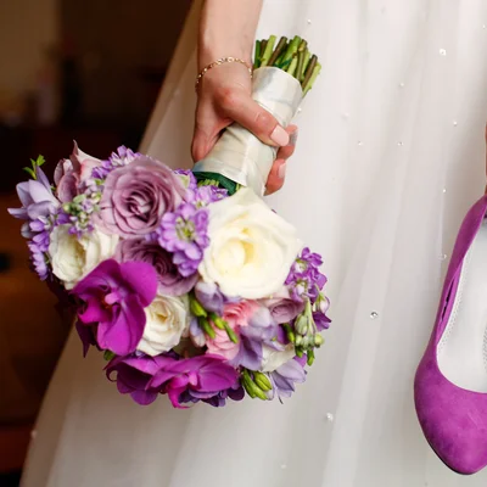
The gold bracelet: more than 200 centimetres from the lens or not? no
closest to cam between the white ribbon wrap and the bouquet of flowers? bouquet of flowers
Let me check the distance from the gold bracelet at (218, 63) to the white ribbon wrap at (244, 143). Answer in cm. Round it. 9
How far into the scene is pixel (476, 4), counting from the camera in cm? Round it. 118
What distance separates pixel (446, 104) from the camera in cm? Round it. 115
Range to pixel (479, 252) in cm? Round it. 114
